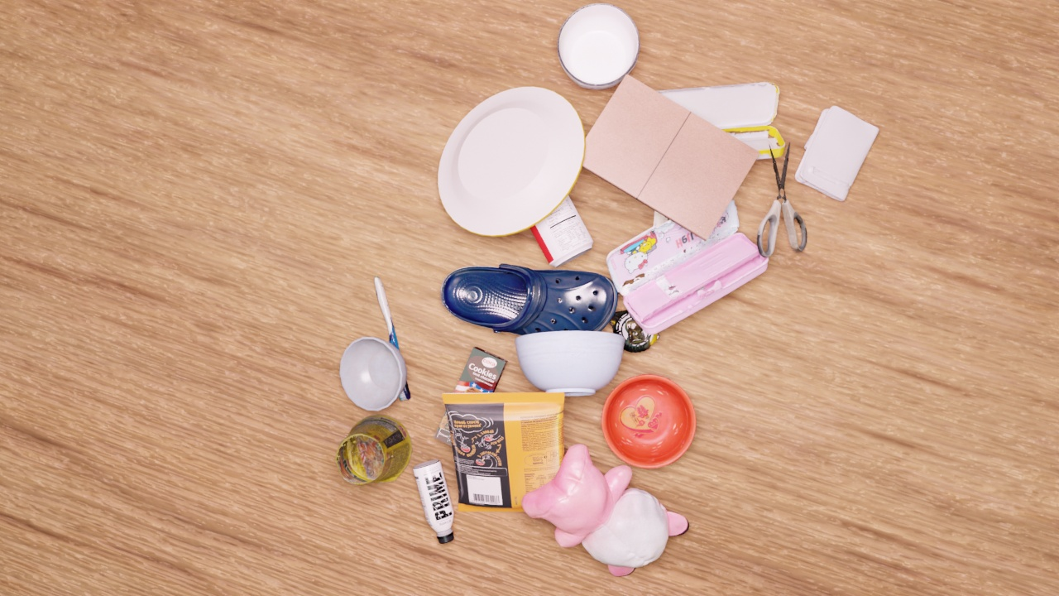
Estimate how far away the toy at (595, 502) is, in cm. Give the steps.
Edge pixels: (560, 465), (660, 556)
Actual size ≈ 18.4 cm
Size in the image = √((660 − 560)² + (556 − 465)²) = 135 px
Focal length ≈ 760 px
Depth = focal length × actual size / size in the image = 760 × 18.4 / 135 = 103.6 cm
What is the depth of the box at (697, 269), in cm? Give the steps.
Edge pixels: (623, 305), (746, 236)
Actual size ≈ 19.1 cm
Size in the image = √((746 − 623)² + (305 − 236)²) = 141 px
Depth = focal length × actual size / size in the image = 760 × 19.1 / 141 = 103.0 cm
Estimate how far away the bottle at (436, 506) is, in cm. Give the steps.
Edge pixels: (425, 461), (447, 542)
Actual size ≈ 12.0 cm
Size in the image = √((447 − 425)² + (542 − 461)²) = 84 px
Depth = focal length × actual size / size in the image = 760 × 12.0 / 84 = 108.6 cm
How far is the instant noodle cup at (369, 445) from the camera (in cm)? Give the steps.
Edge pixels: (337, 451), (411, 451)
Actual size ≈ 10.3 cm
Size in the image = 411 − 337 = 74 px
Depth = focal length × actual size / size in the image = 760 × 10.3 / 74 = 105.8 cm
